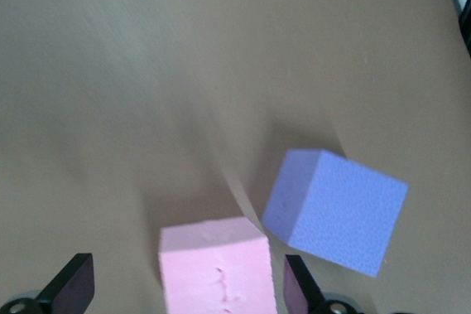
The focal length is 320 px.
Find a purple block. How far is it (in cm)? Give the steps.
Location: (334, 209)
Edges: (274, 186), (392, 229)
Size in pixels = √((392 - 274)² + (229 - 186)²) = 126 px
Actual size ≈ 8.0 cm
Depth = focal length × actual size / size in pixels = 320 × 8.0 / 126 = 20.3 cm
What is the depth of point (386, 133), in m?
0.256
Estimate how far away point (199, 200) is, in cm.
24.0
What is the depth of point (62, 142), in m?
0.230
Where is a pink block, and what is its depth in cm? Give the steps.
Location: (216, 271)
Edges: (164, 290), (271, 276)
Size in pixels = √((271 - 164)² + (290 - 276)²) = 108 px
Actual size ≈ 6.2 cm
Depth = focal length × actual size / size in pixels = 320 × 6.2 / 108 = 18.4 cm
